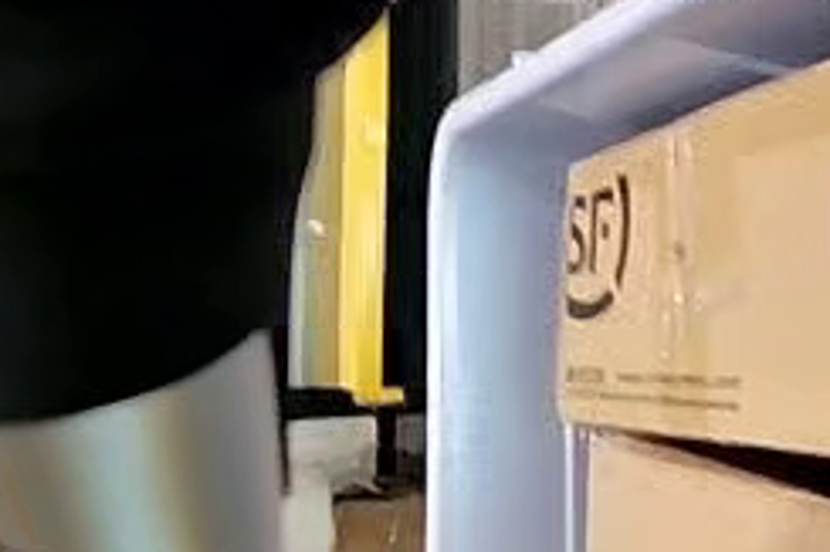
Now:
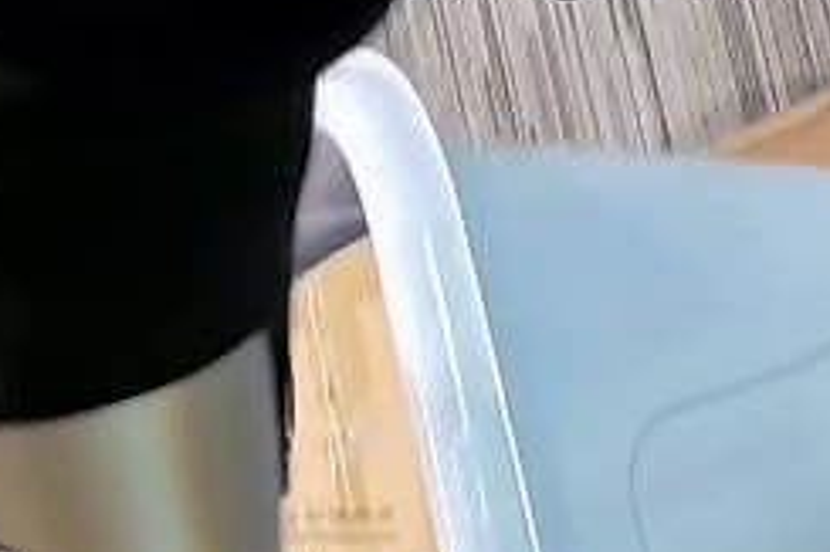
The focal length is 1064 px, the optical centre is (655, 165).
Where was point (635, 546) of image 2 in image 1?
out of view
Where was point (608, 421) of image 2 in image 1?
out of view
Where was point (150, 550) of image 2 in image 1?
on the gripper
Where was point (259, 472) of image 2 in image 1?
on the gripper
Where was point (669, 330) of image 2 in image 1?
out of view
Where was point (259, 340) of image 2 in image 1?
on the gripper
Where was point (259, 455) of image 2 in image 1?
on the gripper
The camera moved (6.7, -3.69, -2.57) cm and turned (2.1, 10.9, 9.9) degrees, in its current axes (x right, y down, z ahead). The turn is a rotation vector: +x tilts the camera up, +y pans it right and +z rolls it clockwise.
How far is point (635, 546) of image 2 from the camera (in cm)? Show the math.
Same point in image 1: out of view, so can't triangulate
Depth by eye ≈ 30.2 cm
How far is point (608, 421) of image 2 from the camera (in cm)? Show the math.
Same point in image 1: out of view, so can't triangulate
Depth by eye ≈ 30.9 cm
